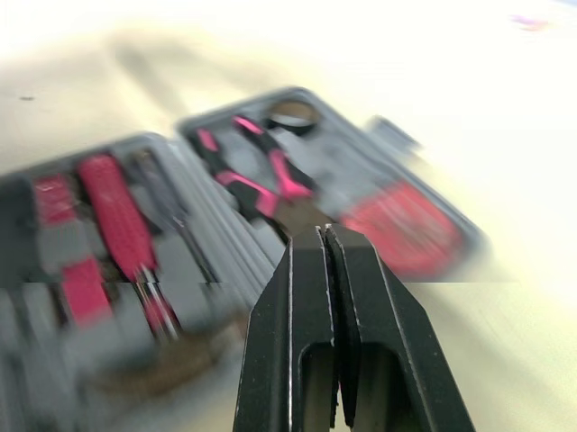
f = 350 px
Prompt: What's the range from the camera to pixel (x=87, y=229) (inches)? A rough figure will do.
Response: 8in

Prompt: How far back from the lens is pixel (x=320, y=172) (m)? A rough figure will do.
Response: 0.24m

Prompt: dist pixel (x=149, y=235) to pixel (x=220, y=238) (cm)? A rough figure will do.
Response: 4cm

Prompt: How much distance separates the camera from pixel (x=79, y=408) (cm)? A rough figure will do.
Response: 15cm

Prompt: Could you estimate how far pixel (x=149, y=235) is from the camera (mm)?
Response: 199mm

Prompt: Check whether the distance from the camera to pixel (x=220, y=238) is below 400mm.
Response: yep

